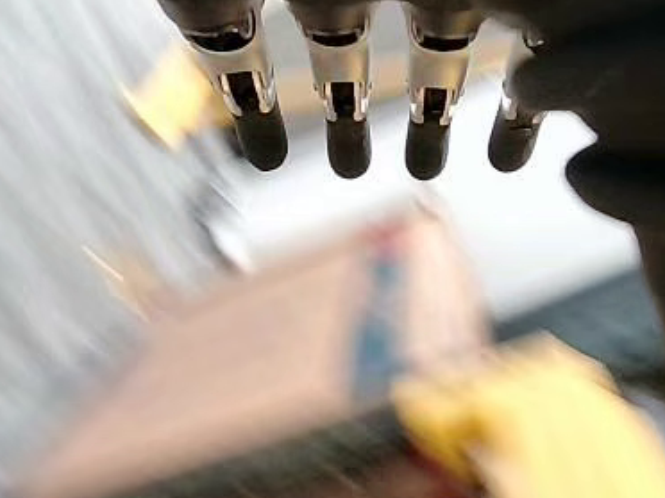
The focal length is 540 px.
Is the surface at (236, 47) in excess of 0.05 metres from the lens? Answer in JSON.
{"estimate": true}
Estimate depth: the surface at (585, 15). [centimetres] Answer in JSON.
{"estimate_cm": 5.2}
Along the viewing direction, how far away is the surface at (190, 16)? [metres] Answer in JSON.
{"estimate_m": 0.100}
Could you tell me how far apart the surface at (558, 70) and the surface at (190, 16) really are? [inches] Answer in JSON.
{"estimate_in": 2.7}
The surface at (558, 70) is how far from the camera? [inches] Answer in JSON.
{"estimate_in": 2.3}
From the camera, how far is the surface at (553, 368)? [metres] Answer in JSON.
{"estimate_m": 0.223}
